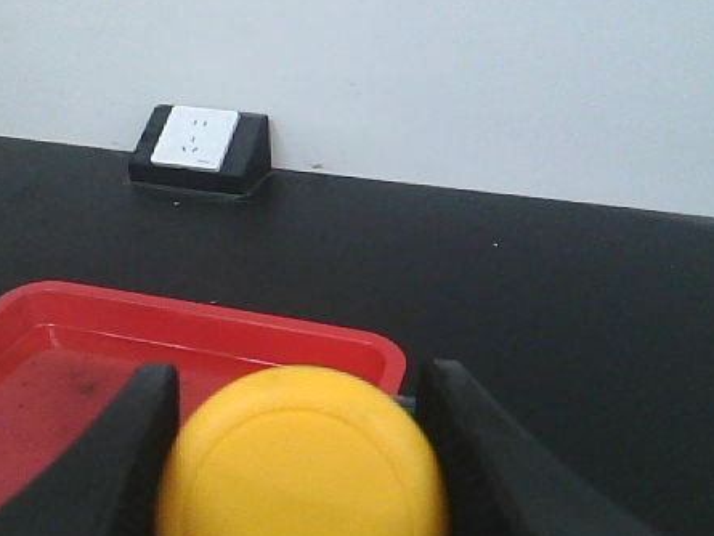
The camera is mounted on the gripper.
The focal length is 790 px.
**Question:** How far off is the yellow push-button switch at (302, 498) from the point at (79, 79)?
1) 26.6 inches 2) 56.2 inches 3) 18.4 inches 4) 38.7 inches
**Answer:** 4) 38.7 inches

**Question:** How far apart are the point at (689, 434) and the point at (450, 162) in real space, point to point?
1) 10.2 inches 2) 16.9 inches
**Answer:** 2) 16.9 inches

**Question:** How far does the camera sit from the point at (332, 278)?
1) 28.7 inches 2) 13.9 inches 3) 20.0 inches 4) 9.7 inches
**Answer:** 1) 28.7 inches

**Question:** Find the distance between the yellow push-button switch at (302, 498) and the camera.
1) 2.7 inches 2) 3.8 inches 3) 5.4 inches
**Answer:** 2) 3.8 inches

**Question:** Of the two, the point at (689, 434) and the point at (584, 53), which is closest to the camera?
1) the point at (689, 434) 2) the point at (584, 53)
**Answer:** 1) the point at (689, 434)

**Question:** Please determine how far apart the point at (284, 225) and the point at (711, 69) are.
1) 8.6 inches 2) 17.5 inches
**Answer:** 2) 17.5 inches

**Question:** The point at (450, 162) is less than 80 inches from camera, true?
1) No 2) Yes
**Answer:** 2) Yes

